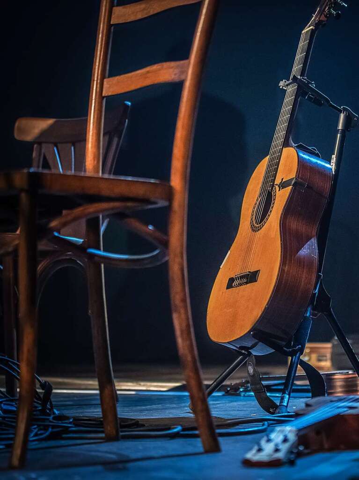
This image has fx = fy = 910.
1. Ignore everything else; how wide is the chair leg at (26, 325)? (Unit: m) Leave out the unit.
0.030
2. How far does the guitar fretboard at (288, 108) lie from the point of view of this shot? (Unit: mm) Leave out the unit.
2339
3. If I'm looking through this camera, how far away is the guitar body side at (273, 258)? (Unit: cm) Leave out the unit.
214.2
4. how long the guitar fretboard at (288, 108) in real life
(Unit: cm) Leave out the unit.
45.0
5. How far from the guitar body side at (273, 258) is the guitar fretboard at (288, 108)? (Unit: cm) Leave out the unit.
43.2
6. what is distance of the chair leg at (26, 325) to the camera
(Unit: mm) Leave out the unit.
1557
